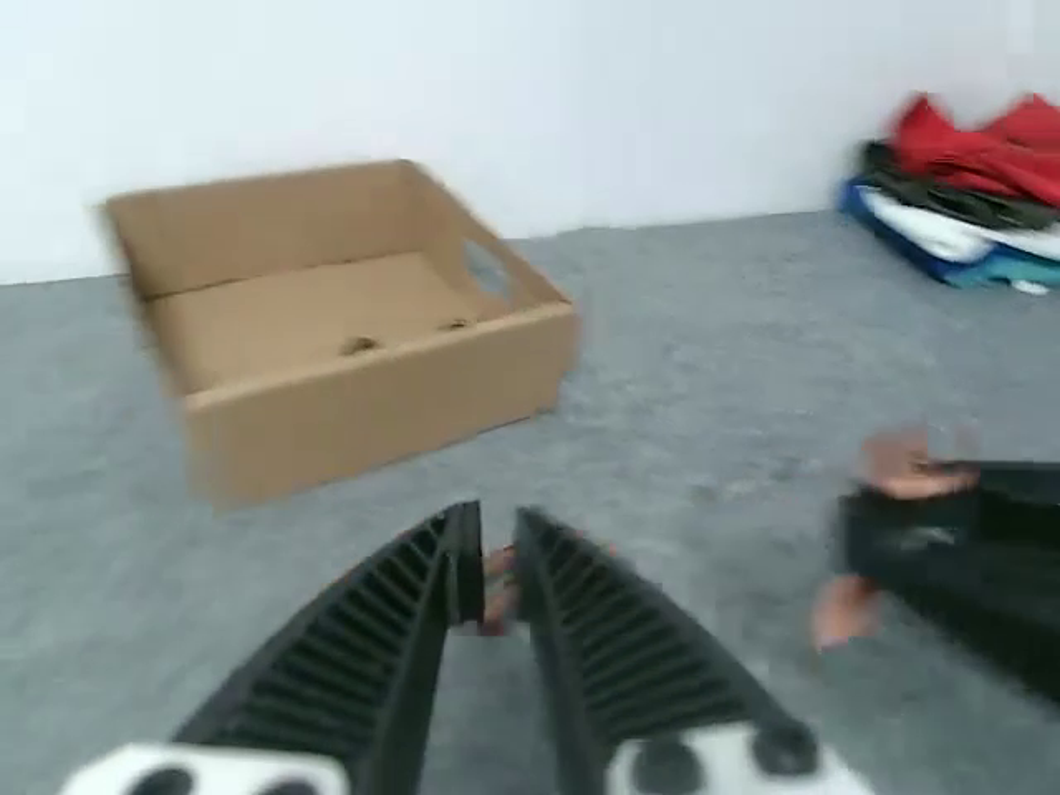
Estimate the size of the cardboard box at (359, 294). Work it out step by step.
Real size ≈ 20.1 cm
Edges: (155, 361), (508, 247)
Apparent size = √((508 − 155)² + (361 − 247)²) = 371 px
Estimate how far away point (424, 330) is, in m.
0.455
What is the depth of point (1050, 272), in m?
0.605
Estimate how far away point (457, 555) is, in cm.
11.3
